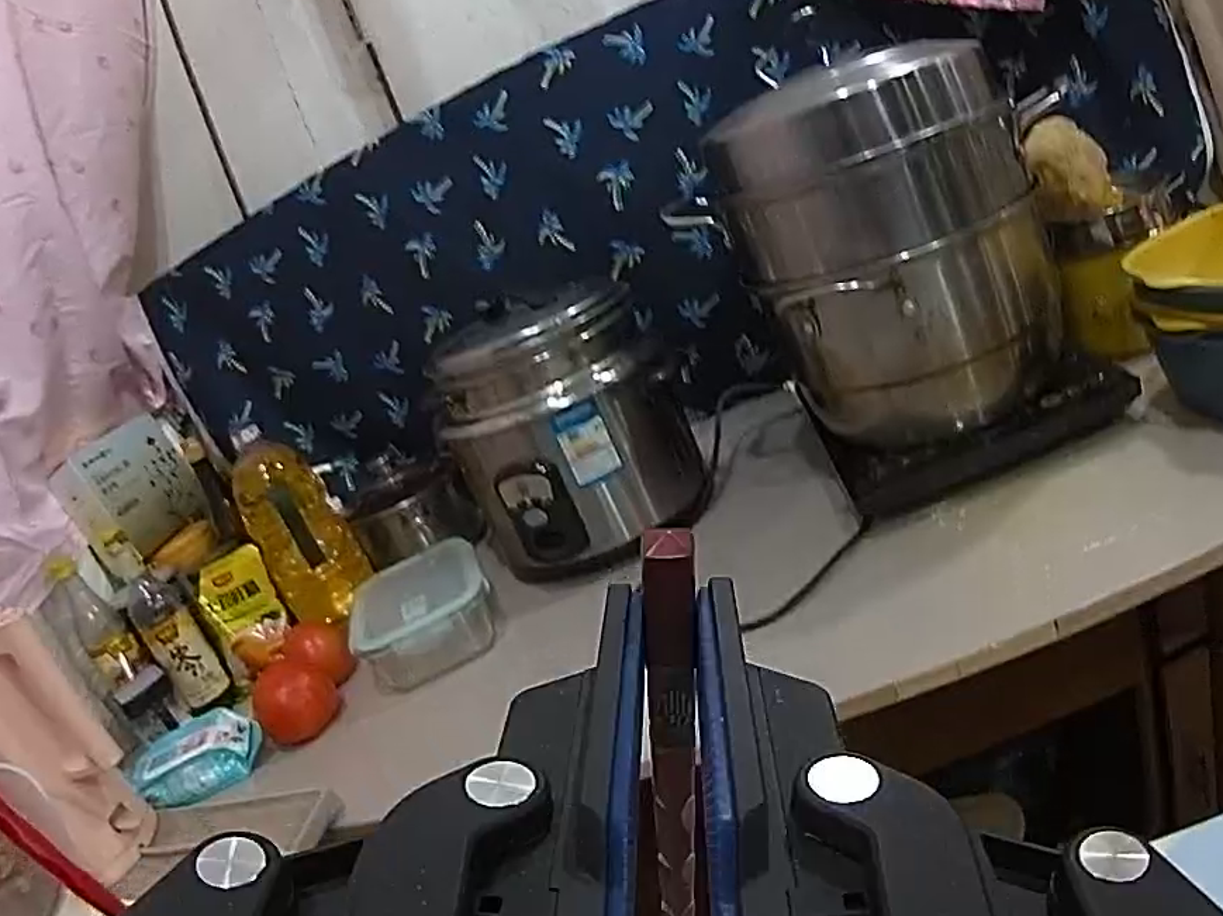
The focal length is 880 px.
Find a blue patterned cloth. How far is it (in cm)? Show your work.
Pixel: (303, 325)
Opposite edges: (596, 25), (759, 378)
Span in pixels = √((759 − 596)² + (378 − 25)²) = 389 px
Real span ≈ 50.4 cm
Depth = focal length × real span ÷ span in pixels = 880 × 50.4 ÷ 389 = 114.0 cm
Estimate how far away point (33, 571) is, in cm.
81.9
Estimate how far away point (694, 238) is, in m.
1.09
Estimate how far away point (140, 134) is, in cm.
111.7
